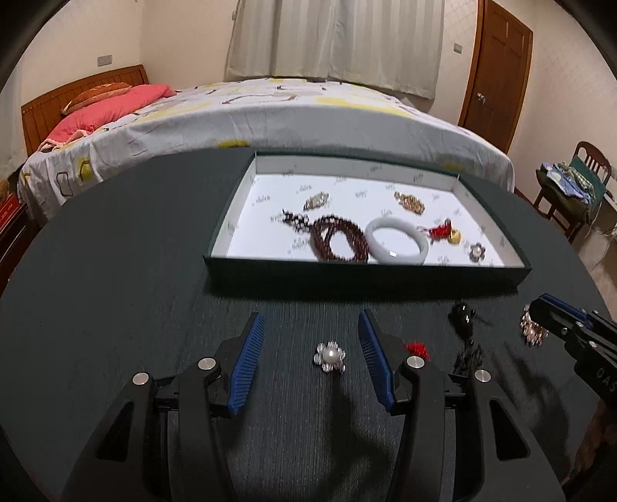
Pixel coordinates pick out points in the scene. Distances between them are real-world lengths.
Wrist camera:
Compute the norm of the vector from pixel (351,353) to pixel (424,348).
Around 53 millimetres.
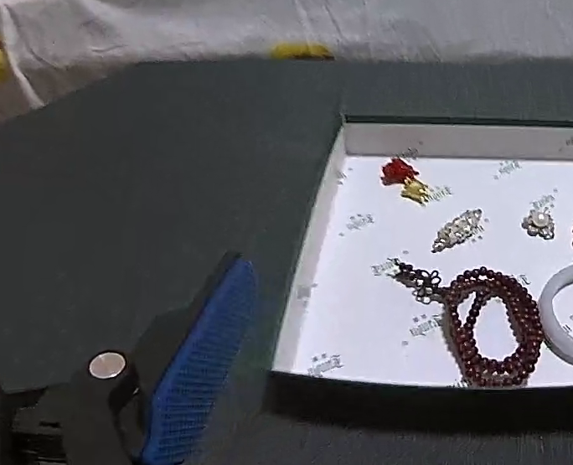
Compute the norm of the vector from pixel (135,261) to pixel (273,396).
Around 146 millimetres.
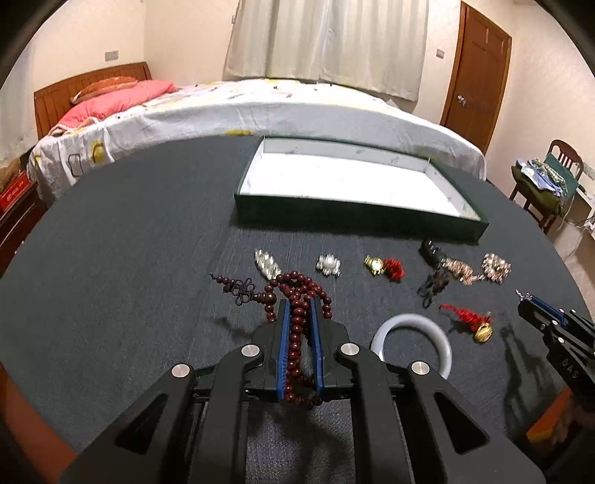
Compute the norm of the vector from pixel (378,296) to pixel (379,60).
Around 2031 millimetres.
